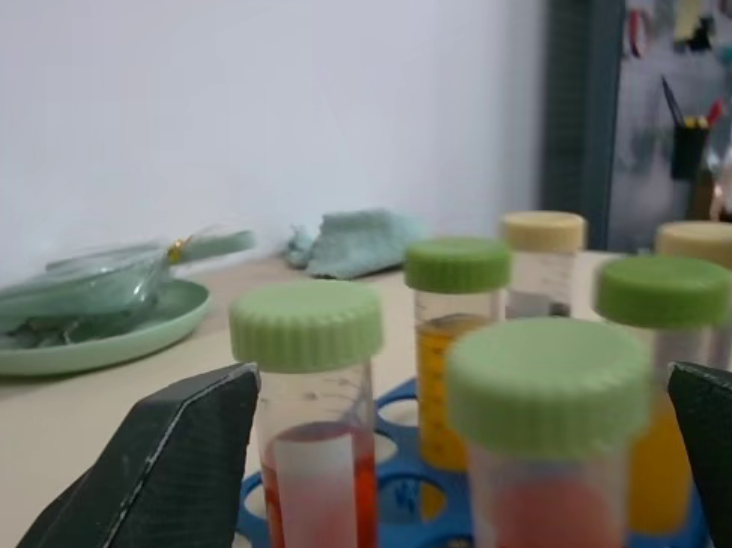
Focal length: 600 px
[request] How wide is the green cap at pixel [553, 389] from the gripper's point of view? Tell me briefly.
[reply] Close to 0.034 m.
